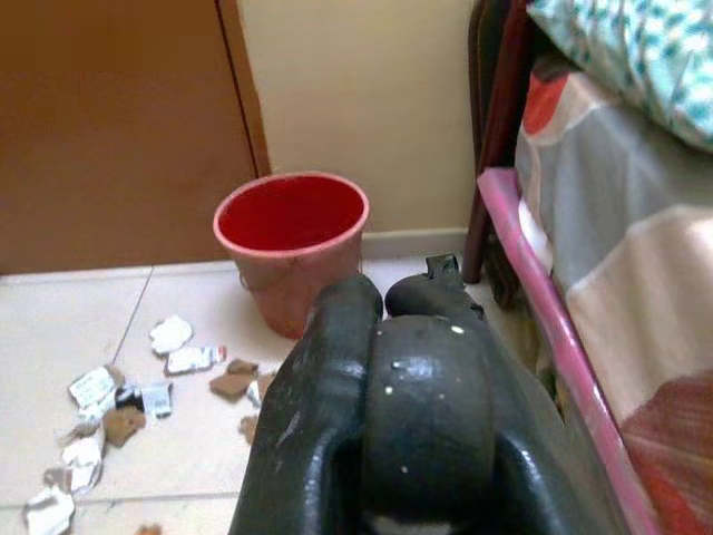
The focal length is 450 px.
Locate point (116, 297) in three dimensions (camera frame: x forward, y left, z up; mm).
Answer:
(1129, 608, -90)

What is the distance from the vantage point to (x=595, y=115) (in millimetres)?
565

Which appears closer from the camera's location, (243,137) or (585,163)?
(585,163)

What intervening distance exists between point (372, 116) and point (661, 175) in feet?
1.946

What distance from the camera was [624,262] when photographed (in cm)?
49.9

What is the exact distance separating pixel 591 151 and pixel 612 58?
0.105 meters

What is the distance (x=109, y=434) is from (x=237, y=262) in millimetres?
405

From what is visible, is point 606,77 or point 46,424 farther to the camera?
point 46,424

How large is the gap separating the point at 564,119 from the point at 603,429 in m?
0.398

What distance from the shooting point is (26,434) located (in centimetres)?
87.3

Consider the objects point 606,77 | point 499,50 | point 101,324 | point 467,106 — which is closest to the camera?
point 606,77

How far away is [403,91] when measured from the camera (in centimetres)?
91.4

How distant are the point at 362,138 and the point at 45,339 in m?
0.850

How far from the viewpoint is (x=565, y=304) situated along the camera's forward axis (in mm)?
603

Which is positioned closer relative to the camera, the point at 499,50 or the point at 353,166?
the point at 499,50

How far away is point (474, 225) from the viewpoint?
99.7 cm

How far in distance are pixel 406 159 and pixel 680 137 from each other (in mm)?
604

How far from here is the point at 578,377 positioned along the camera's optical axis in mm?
557

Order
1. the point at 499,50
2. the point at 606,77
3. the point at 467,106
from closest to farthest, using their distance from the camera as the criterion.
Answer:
the point at 606,77, the point at 499,50, the point at 467,106

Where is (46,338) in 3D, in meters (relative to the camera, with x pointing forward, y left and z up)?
(1.042, 0.723, -0.178)

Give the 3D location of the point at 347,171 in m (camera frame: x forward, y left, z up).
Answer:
(1.030, 0.033, 0.201)

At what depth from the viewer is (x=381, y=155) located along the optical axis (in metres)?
1.006

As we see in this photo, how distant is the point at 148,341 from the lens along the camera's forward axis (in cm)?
102.6
